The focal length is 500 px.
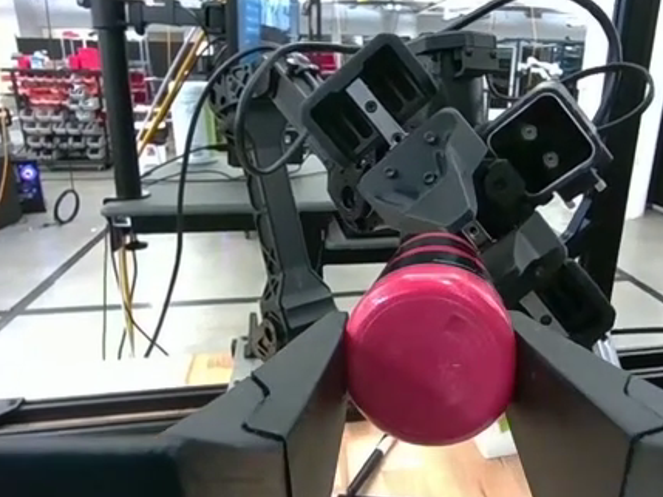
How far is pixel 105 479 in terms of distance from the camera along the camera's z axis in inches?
1.48

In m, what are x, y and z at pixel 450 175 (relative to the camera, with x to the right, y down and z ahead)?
(0.049, -0.030, 0.201)

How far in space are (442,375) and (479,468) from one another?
0.495 meters

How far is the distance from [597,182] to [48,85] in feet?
19.294

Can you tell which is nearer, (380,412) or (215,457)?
(215,457)

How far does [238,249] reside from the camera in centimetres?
370.1

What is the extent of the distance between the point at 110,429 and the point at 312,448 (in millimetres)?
589

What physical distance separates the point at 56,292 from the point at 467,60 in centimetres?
330.0

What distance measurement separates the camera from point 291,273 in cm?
54.4

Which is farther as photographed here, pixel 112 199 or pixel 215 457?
pixel 112 199

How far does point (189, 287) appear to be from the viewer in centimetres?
309.8

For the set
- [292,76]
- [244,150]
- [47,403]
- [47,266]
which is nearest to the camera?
[292,76]

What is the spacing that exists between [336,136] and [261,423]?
20.2 cm

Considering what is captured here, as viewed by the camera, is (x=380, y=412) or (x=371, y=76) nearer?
(x=380, y=412)

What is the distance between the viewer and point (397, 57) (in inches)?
9.19

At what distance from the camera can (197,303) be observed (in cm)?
290.3

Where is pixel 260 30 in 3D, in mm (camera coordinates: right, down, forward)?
(-128, -401, 928)

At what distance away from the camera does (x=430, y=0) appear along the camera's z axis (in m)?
4.457

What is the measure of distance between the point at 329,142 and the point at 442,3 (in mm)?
4848

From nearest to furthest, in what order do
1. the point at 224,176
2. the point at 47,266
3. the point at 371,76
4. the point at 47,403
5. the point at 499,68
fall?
the point at 371,76, the point at 499,68, the point at 47,403, the point at 224,176, the point at 47,266

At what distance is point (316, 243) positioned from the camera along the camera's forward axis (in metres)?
1.060

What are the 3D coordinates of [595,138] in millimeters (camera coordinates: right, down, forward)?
(133, -56, 240)

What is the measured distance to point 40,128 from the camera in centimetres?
521.1
